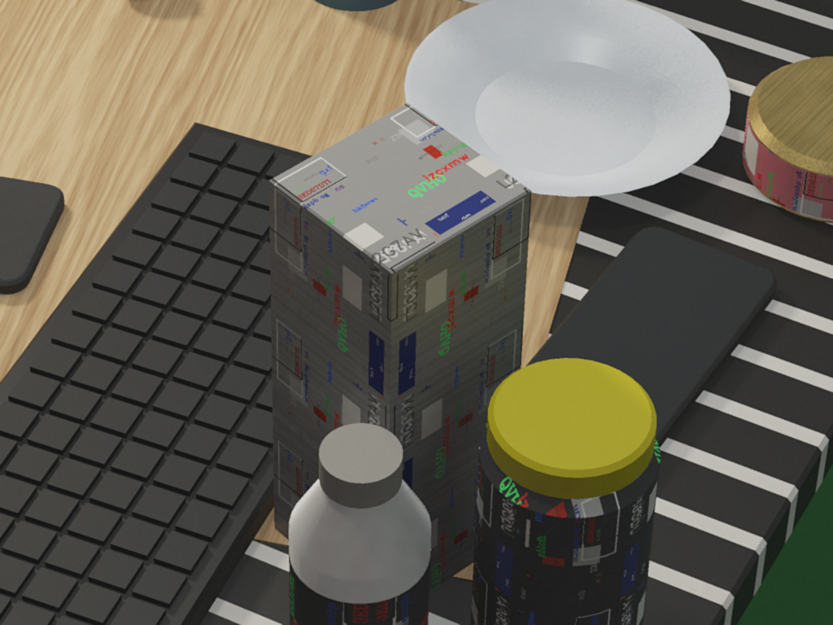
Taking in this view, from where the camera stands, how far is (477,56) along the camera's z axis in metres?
1.461

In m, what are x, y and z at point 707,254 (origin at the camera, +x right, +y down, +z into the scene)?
(0.128, -0.026, 1.365)

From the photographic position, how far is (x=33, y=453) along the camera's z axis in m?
1.255

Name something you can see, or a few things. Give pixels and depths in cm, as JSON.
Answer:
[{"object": "bottle", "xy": [359, 537], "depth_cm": 111.0}, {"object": "box", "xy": [396, 311], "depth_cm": 110.4}]

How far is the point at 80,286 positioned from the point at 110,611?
190 millimetres

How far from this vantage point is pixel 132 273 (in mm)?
1336

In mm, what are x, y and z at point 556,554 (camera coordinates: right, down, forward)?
(51, 88, 1123)

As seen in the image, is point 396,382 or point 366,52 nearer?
point 396,382

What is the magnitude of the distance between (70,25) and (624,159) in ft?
0.916

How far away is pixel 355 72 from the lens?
1.467m

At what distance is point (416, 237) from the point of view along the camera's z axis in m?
1.103

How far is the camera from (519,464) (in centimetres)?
110.5

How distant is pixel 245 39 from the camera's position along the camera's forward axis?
1.484 meters

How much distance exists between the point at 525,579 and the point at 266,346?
214 millimetres

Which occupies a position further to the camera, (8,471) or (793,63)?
(793,63)

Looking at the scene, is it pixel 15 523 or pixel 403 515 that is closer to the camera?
pixel 403 515

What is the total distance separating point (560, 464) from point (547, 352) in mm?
220

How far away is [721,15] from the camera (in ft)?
4.945
